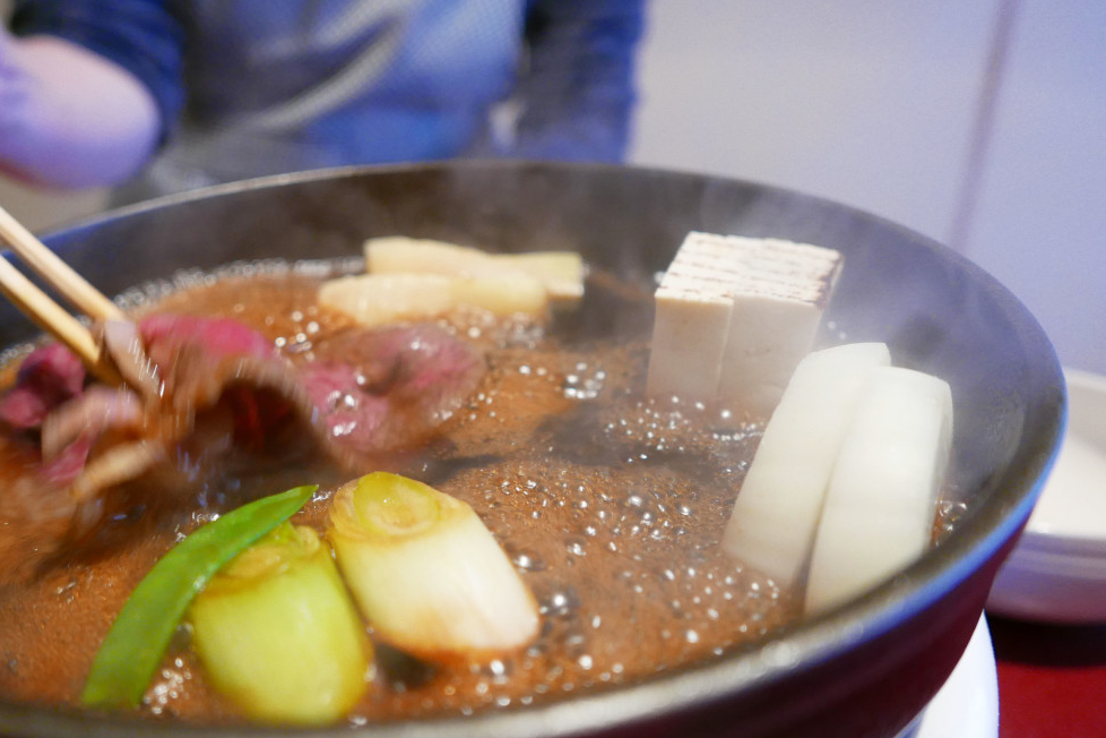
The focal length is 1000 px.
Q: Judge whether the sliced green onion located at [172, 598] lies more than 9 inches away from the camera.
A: No
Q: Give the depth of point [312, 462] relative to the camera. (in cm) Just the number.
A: 23.4
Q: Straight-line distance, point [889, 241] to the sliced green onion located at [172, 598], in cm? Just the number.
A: 21.0
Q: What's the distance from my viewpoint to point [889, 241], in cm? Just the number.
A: 27.1
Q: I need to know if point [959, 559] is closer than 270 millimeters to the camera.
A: Yes
